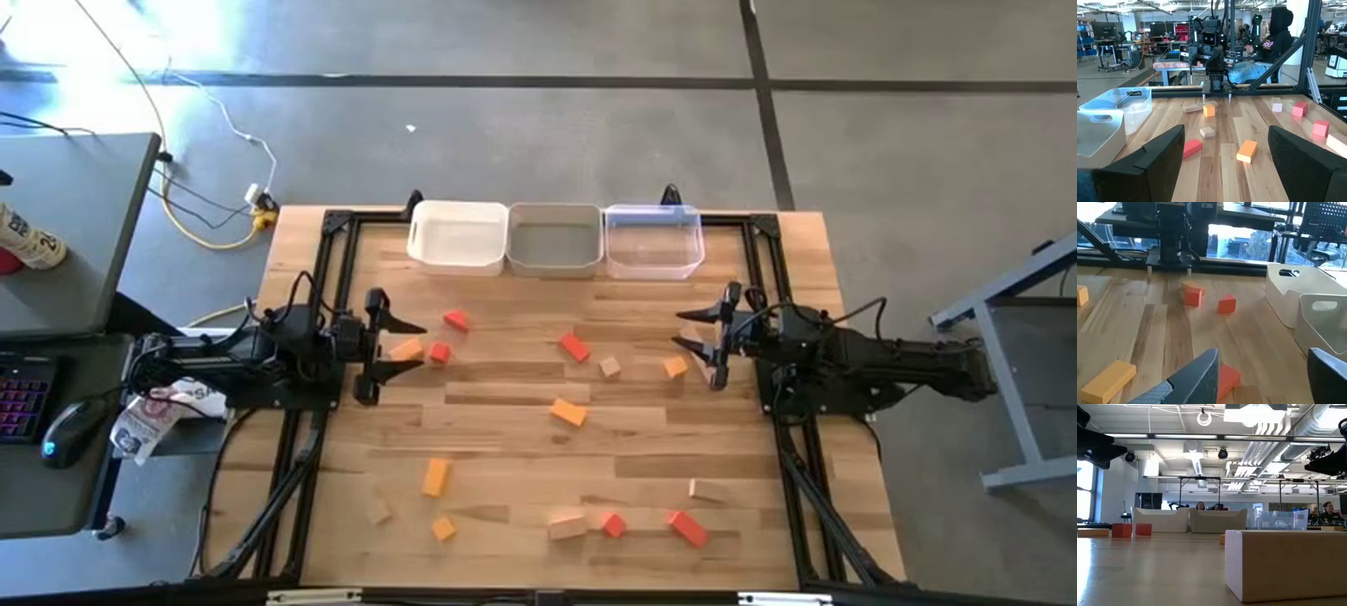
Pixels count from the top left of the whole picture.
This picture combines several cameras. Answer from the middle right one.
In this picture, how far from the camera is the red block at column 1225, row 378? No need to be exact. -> 33 cm
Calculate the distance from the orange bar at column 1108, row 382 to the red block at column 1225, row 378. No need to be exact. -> 14 cm
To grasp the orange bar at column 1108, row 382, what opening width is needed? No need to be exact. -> 3 cm
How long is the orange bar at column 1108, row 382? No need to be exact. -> 6 cm
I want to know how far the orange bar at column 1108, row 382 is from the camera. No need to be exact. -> 29 cm
